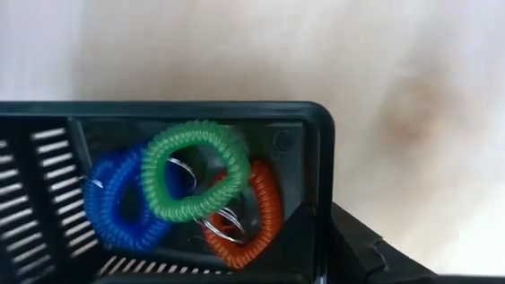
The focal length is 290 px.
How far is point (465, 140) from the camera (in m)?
0.135
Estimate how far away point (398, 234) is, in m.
0.161
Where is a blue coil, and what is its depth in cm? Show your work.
Location: (136, 236)
Edge pixels: (107, 154), (138, 251)
Apparent size = √((138 − 107)² + (251 − 154)²) = 102 px
Actual size ≈ 5.4 cm
Depth = focal length × actual size / apparent size = 290 × 5.4 / 102 = 15.4 cm
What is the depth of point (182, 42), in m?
0.133
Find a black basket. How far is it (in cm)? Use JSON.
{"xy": [56, 134], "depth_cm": 15.4}
